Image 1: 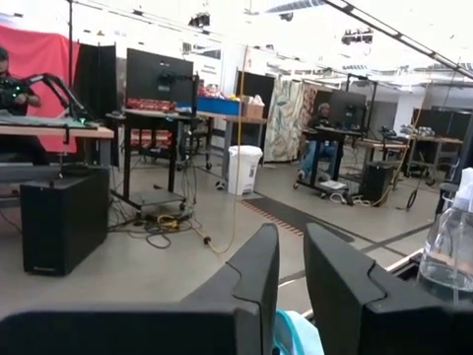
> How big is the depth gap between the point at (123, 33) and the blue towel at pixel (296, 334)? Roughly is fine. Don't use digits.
four hundred sixty-eight centimetres
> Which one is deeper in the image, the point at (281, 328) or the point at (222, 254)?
the point at (222, 254)
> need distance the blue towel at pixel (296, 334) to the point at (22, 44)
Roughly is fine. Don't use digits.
four hundred seventy centimetres
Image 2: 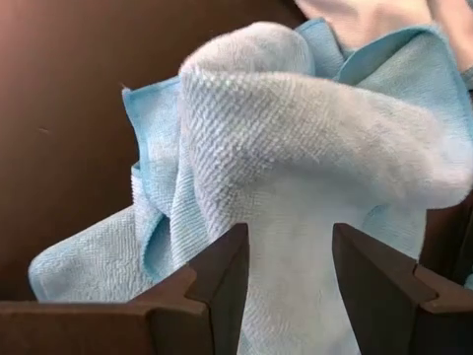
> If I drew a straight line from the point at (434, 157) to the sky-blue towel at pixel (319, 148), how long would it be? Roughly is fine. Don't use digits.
seven centimetres
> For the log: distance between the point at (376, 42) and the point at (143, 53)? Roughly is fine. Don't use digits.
sixteen centimetres
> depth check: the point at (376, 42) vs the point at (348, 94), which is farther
the point at (376, 42)
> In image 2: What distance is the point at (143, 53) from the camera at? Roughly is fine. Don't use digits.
twenty-four centimetres
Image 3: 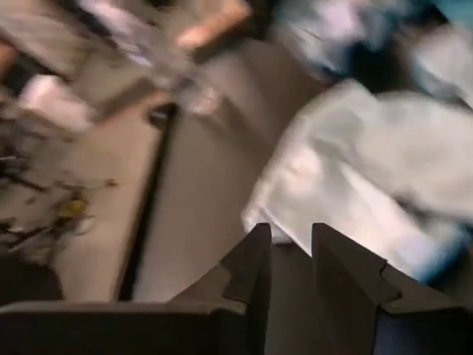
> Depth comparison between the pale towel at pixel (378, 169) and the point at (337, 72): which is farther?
the point at (337, 72)
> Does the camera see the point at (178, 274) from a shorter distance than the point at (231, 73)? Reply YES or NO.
YES
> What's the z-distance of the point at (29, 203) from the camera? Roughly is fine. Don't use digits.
three hundred sixty-four centimetres
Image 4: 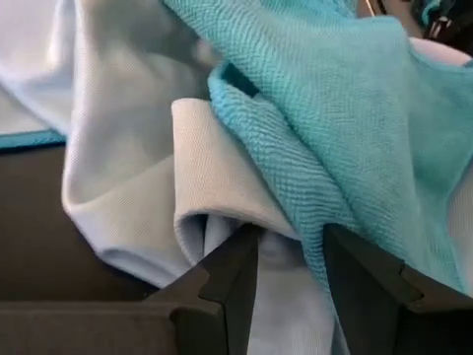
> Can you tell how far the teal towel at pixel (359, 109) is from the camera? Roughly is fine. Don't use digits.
eleven centimetres
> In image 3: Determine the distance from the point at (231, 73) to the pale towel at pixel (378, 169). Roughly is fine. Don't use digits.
forty-two centimetres
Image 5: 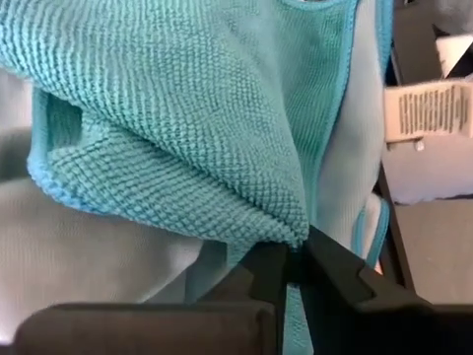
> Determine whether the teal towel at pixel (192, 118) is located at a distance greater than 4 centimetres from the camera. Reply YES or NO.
YES
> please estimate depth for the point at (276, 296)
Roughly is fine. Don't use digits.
six centimetres
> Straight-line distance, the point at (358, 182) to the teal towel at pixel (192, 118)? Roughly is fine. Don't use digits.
nine centimetres
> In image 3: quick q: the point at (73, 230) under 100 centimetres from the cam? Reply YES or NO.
NO
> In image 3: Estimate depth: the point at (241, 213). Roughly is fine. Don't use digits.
forty-five centimetres
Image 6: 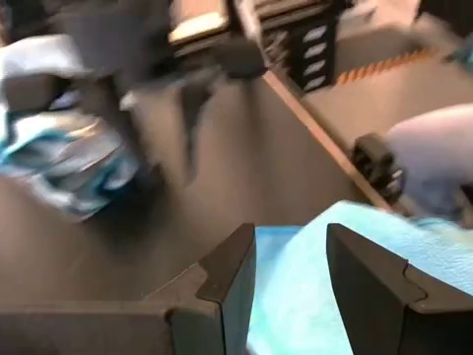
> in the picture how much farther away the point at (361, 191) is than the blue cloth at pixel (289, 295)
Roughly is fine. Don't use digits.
twenty-one centimetres
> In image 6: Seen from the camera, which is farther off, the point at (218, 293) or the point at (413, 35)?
the point at (413, 35)
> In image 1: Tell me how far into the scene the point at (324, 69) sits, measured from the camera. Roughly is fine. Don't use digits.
five hundred sixty centimetres
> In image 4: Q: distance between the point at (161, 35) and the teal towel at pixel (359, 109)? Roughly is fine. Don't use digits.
eight centimetres
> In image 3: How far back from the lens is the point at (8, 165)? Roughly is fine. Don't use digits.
three hundred forty-five centimetres
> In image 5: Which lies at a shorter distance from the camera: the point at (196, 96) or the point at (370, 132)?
the point at (196, 96)
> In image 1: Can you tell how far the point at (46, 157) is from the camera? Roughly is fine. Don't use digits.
three hundred fourteen centimetres
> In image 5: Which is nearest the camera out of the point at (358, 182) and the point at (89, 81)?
the point at (89, 81)
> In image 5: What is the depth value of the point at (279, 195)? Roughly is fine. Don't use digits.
nine centimetres
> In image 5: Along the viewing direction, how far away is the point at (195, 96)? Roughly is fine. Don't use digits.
nine centimetres
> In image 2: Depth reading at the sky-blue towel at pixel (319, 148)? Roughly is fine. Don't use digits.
thirteen centimetres
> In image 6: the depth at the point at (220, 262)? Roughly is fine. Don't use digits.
seven centimetres
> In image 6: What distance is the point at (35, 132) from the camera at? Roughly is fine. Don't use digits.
thirty-four centimetres
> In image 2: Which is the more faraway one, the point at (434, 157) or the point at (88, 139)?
the point at (88, 139)
